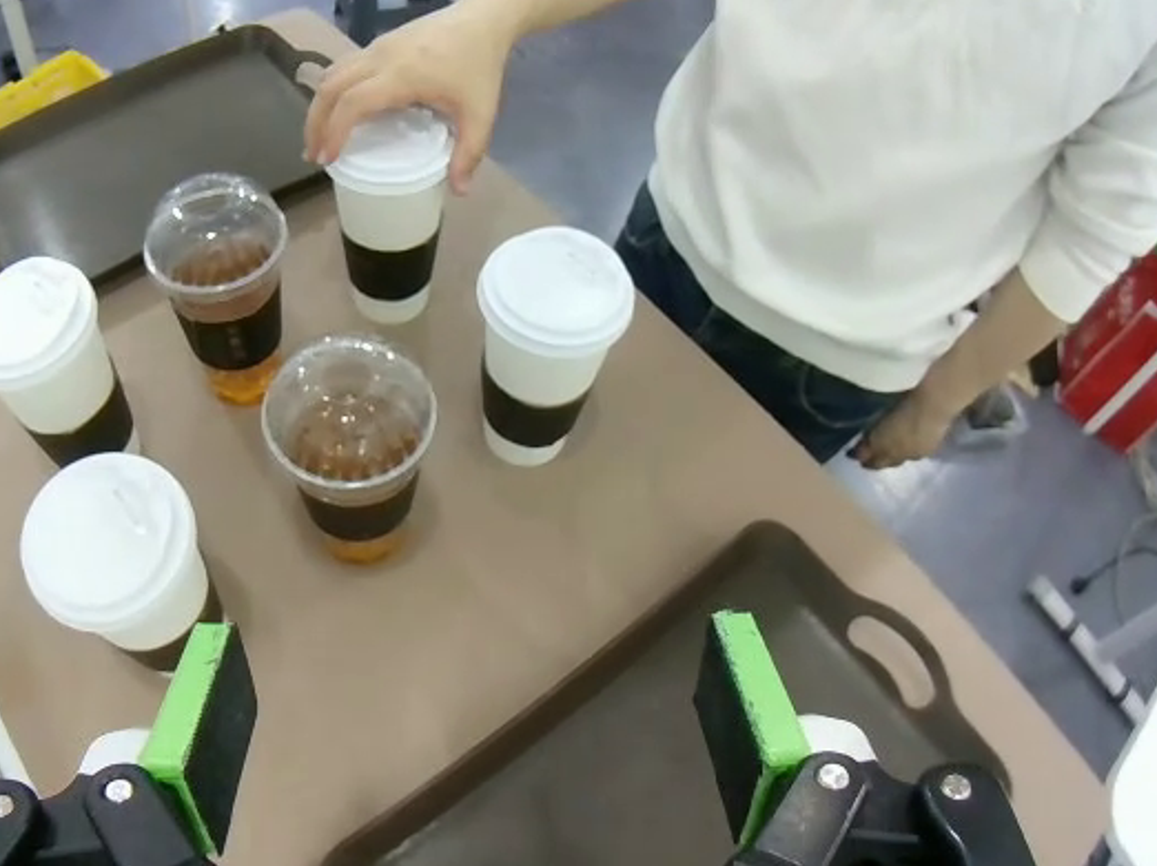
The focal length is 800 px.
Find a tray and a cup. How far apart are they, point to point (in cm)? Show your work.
Tray: at (581, 811), depth ≈ 44.1 cm
Cup: at (553, 291), depth ≈ 44.0 cm
Offset across the image ≈ 30.9 cm
Depth offset = 44.1 - 44.0 = 0.1 cm
Distance = √(offset across the image² + depth offset²) = √(30.9² + 0.1²) = 30.9 cm
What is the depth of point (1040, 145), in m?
0.41
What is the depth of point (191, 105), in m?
0.77
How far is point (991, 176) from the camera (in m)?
0.45
